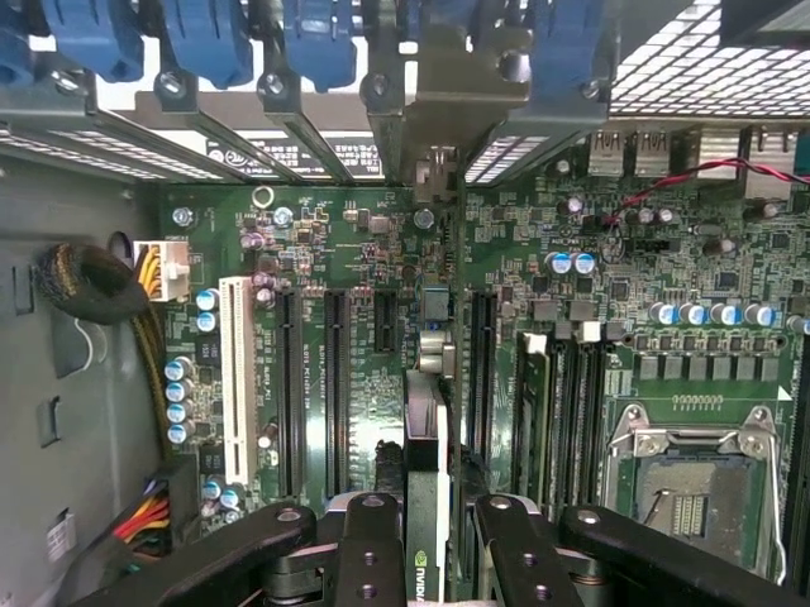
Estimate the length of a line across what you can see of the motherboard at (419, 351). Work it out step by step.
Physical size ≈ 27.5 cm
Opposite edges: (166, 331), (798, 383)
Apparent size = √((798 − 166)² + (383 − 331)²) = 634 px
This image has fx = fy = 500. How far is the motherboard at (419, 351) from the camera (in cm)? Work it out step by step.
Distance from the camera = focal length × physical size / apparent size = 500 × 27.5 / 634 = 21.7 cm
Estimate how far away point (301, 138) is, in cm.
12.3
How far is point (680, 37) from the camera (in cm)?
10.3
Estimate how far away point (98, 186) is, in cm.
17.8
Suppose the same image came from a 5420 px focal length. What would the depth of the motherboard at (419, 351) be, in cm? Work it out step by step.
Distance from the camera = focal length × physical size / apparent size = 5420 × 27.5 / 634 = 235.1 cm
